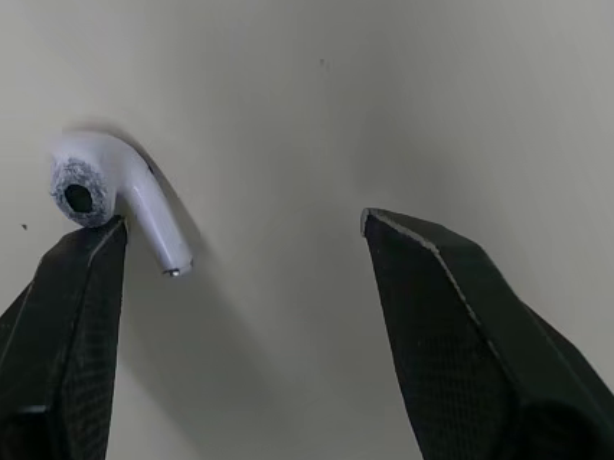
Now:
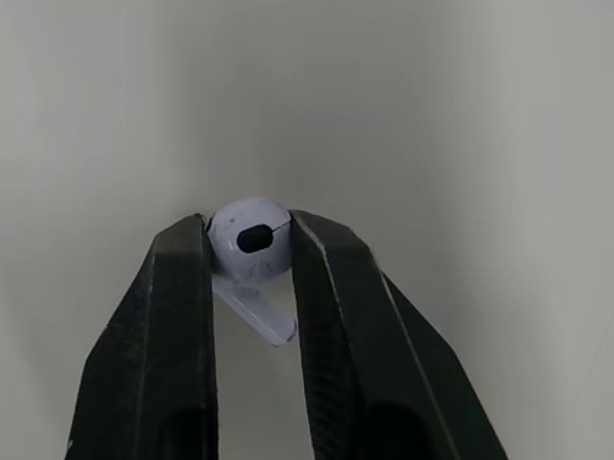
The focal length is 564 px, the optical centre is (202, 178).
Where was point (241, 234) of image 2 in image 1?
[66, 197]
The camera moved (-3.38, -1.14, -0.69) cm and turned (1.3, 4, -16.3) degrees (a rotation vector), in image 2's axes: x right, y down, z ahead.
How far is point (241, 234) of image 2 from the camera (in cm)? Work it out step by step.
In image 1: (66, 197)
Lens distortion: small
Without the rotation = (66, 197) rotated by (-1.3, -4, 16.3) degrees = (22, 165)
Parallax in x = 22 - 241 = -219 px
Pixels from centre = 22 - 202 = -180 px
Depth = (focal length * move right - pixels from centre * move ahead) / parallax = (564 * (-3.38) - (-180) * (-0.69)) / (-219) = (-1906.32 - 124.2) / (-219) = -2030.52 / (-219) = 9.3 cm
